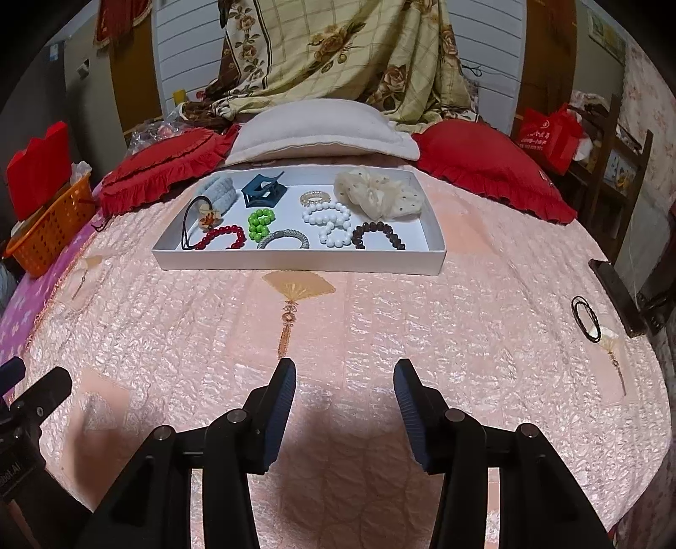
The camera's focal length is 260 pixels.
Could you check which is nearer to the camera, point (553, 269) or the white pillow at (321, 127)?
Point (553, 269).
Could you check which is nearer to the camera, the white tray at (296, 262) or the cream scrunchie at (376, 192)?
The white tray.
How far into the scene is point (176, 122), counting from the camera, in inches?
Approx. 25.9 inches.
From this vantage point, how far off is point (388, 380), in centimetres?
Approx. 19.0 centimetres.
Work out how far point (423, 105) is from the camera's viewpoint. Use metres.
Approx. 0.774 metres.
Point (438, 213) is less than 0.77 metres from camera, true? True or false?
True.
